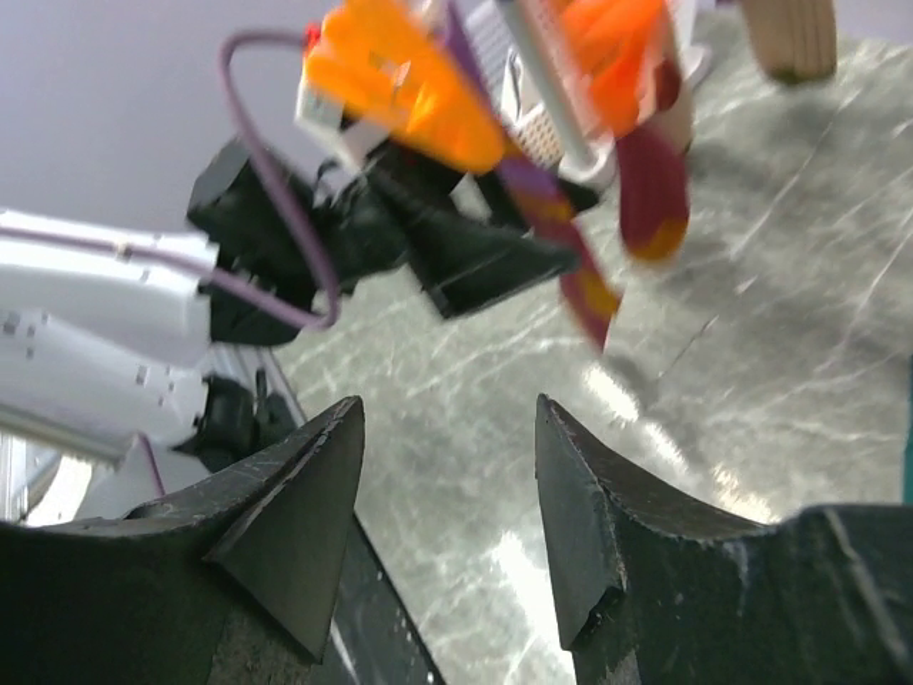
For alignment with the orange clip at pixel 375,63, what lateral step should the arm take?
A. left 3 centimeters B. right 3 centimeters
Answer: A.
